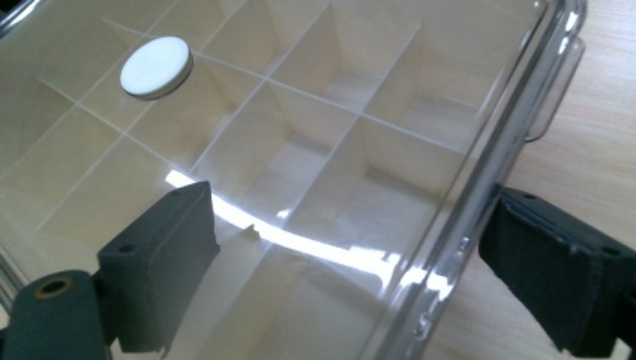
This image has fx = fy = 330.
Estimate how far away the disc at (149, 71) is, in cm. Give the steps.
Real span ≈ 3.5 cm
Endpoints: (121, 86), (191, 51)
Span in pixels = √((191 − 121)² + (86 − 51)²) = 78 px
Depth = focal length × real span / span in pixels = 330 × 3.5 / 78 = 14.8 cm
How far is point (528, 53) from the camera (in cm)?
10.3
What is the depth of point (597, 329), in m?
0.063
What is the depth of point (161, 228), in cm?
6.9
